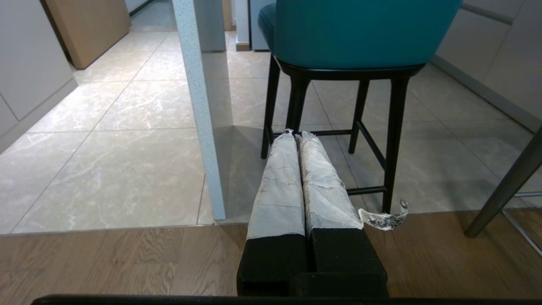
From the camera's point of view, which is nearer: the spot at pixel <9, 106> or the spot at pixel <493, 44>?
The spot at pixel <9, 106>.
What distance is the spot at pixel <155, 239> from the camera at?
2.9 feet.
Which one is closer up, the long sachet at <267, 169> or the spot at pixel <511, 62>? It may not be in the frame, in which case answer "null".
null
